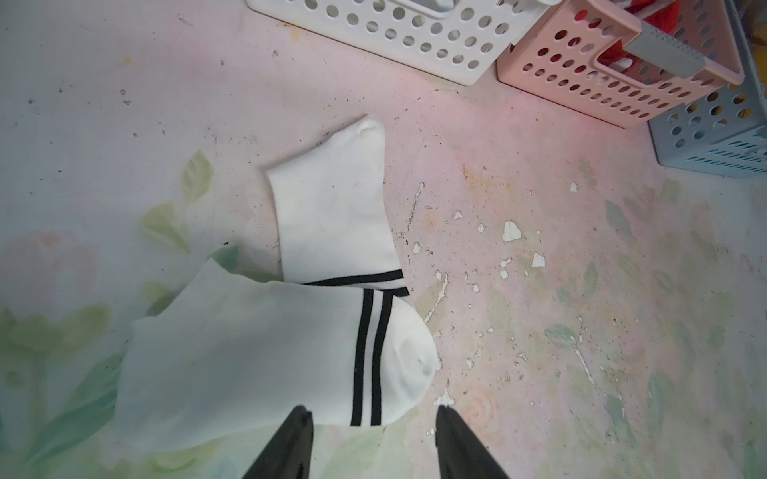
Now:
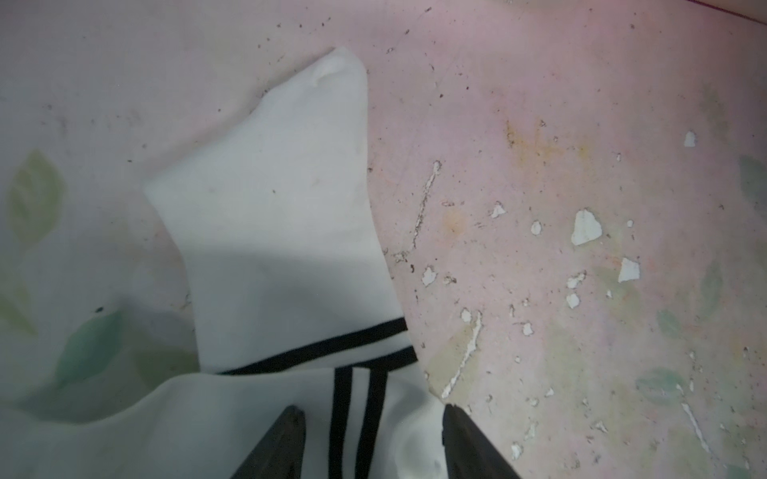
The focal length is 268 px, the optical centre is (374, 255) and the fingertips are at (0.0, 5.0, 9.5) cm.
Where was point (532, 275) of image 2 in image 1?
[478, 256]
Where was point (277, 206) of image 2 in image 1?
[334, 195]
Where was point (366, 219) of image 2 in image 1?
[381, 210]
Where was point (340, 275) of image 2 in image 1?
[365, 240]
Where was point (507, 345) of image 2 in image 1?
[463, 296]
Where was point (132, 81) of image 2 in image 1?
[254, 119]
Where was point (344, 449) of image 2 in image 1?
[367, 337]
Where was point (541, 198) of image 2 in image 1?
[483, 211]
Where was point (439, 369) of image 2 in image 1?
[421, 305]
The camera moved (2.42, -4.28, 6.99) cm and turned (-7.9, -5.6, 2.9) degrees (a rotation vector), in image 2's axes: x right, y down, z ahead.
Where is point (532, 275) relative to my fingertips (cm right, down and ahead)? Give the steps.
Match in image 1: (478, 256)
Lens distortion: small
Without the rotation = (478, 256) rotated by (7.9, 5.6, -2.9) degrees = (510, 212)
Shift in y = 212 − 275 = -63 px
Pixels from centre = 212 − 255 = -43 px
Depth = (focal length × move down − pixels from centre × move ahead) / shift = (268 × (-4.28) − (-43) × 6.99) / (-63) = (-1147.04 − (-300.57)) / (-63) = -846.47 / (-63) = 13.4 cm
Right of the camera = (x − centre x) × depth / focal length = (532 − 374) × 13.4 / 268 = 7.9 cm
Down from the camera = (y − centre y) × depth / focal length = (275 − 255) × 13.4 / 268 = 1.0 cm
Offset = (right, down, depth) − fingertips = (7.9, 1.0, 13.4) − (0.0, 5.0, 9.5) = (7.9, -4.0, 3.9) cm
Would closing now pinch that exact spot? no
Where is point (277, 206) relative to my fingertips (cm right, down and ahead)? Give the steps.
Match in image 1: (334, 195)
Lens distortion: small
Without the rotation = (334, 195) rotated by (7.9, 5.6, -2.9) degrees = (355, 157)
Shift in x = 355 − 277 = 78 px
Pixels from centre = 355 − 374 = -19 px
Depth = (focal length × move right − pixels from centre × move ahead) / shift = (268 × 2.42 − (-19) × 6.99) / 78 = (648.56 − (-132.81)) / 78 = 781.37 / 78 = 10.0 cm
Right of the camera = (x − centre x) × depth / focal length = (277 − 374) × 10.0 / 268 = -3.6 cm
Down from the camera = (y − centre y) × depth / focal length = (206 − 255) × 10.0 / 268 = -1.8 cm
Offset = (right, down, depth) − fingertips = (-3.6, -1.8, 10.0) − (0.0, 5.0, 9.5) = (-3.6, -6.8, 0.5) cm
Would closing now pinch that exact spot? no
